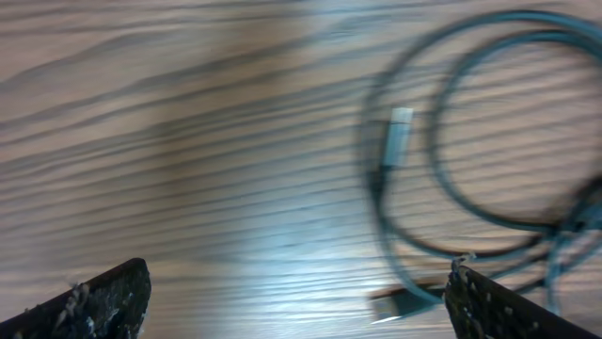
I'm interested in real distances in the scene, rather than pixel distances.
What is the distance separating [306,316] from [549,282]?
15.9cm

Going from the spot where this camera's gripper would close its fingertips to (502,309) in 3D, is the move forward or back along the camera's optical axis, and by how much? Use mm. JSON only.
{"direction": "back", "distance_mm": 25}

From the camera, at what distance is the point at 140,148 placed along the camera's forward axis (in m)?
0.150

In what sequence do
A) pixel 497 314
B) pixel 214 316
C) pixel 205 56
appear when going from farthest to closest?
1. pixel 214 316
2. pixel 205 56
3. pixel 497 314

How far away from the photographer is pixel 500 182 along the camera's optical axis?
16.6 centimetres

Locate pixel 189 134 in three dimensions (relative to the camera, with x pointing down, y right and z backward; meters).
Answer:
(-0.017, -0.055, -0.149)

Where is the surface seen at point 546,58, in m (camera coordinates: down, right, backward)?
(-0.052, 0.115, -0.143)

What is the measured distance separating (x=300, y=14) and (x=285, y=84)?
0.030m

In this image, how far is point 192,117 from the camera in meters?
0.146

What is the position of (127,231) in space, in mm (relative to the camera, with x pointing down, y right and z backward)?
(34, -96, -167)

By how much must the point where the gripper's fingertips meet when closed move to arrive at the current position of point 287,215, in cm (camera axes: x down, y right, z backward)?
(-0.9, -0.7, -7.3)

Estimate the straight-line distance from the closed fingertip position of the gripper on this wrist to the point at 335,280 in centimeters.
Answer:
10.0

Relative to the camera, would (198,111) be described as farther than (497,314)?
Yes

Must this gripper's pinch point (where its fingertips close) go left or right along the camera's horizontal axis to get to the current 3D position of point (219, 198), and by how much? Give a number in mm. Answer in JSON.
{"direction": "left", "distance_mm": 43}

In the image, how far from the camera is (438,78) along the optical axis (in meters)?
0.144

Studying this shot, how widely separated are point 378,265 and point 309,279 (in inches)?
1.67

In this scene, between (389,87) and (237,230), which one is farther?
(237,230)

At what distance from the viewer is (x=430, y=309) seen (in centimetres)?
18.8

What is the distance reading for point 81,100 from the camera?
140mm

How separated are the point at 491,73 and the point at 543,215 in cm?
9.3

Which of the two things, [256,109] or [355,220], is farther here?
[355,220]

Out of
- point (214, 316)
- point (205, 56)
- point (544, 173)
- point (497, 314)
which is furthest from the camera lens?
point (214, 316)

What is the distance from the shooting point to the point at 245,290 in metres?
0.187

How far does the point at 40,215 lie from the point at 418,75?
0.206 m

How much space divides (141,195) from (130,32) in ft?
0.259

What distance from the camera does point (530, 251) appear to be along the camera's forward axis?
185 mm

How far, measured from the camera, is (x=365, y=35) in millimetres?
135
